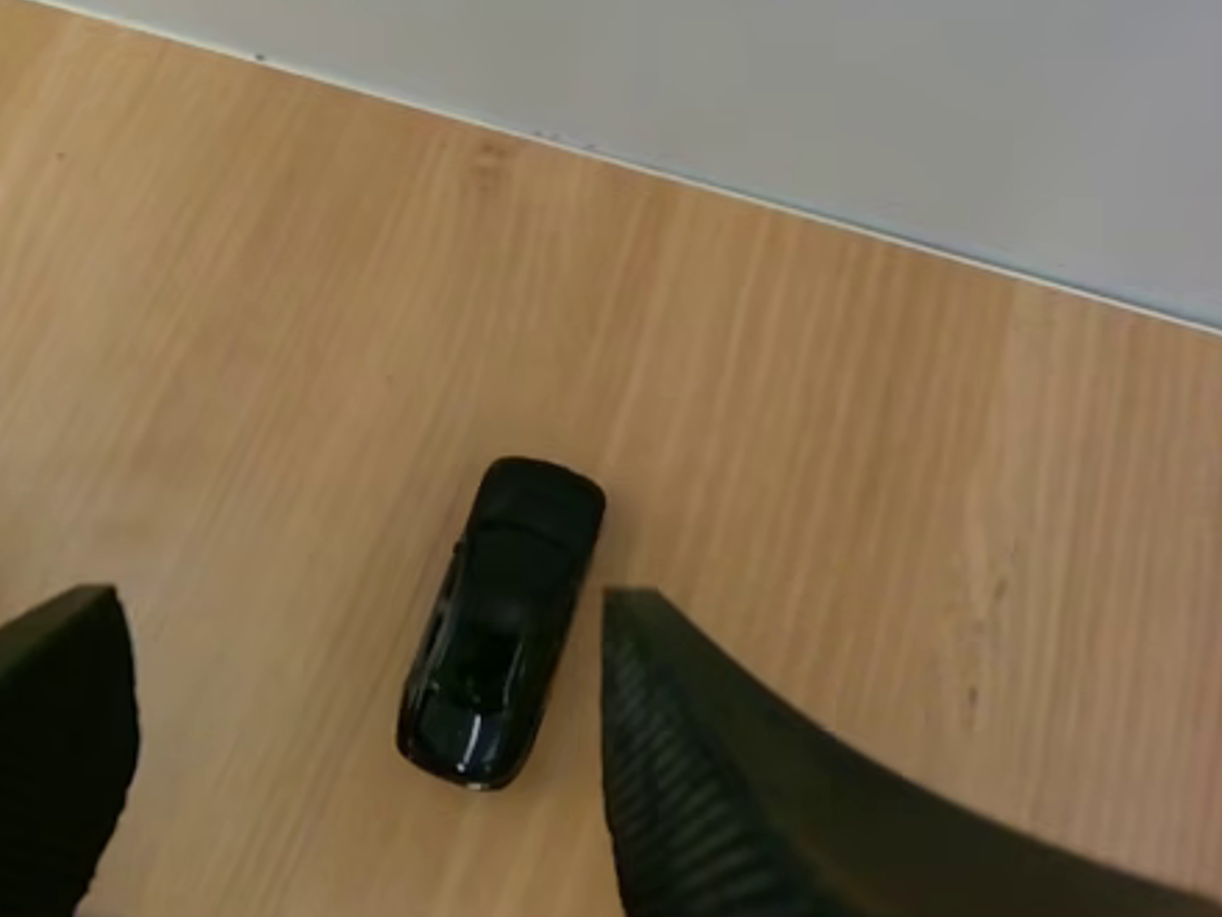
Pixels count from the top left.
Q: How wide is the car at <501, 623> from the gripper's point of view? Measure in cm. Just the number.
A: 2.7
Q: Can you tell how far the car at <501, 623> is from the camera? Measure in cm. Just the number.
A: 21.2
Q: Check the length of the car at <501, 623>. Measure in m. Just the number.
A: 0.066
